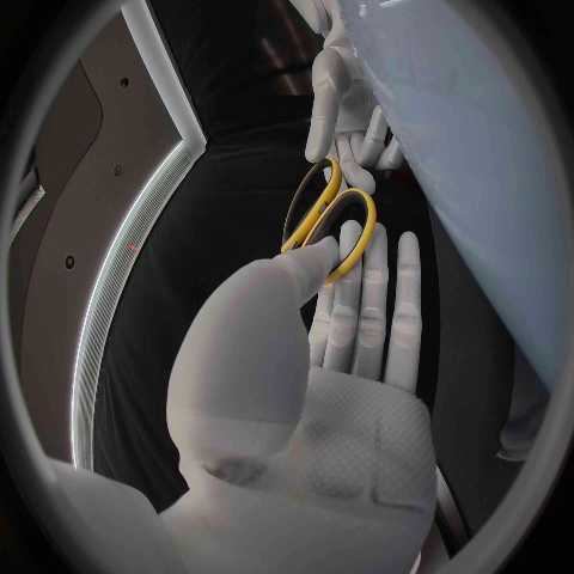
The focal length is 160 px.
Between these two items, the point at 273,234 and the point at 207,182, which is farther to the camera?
the point at 207,182

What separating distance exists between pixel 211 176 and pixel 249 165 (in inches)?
12.49

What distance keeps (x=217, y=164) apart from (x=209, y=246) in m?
0.689

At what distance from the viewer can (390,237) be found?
0.592m

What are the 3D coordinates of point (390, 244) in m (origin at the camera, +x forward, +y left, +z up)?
(0.583, -0.415, 0.140)

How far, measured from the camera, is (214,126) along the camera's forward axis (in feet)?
3.565

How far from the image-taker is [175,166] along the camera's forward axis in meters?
0.998

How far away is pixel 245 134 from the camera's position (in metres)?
1.113

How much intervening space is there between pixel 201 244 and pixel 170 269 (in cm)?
22.7

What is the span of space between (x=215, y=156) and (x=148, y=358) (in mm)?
1280

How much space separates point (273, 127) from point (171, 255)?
3.518 ft

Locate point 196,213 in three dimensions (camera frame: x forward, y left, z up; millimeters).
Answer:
(891, 582, 372)

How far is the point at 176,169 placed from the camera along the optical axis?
1.014 meters

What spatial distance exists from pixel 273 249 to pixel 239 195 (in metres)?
0.406

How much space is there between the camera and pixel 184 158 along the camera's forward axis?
105.3 cm

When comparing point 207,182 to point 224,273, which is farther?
point 207,182

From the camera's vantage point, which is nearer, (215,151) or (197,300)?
(197,300)

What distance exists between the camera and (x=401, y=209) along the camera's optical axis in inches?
24.54

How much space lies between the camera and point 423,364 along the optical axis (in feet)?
1.367

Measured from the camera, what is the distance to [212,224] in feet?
2.690

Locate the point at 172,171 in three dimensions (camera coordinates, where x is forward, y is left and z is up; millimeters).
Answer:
(992, 940, 749)
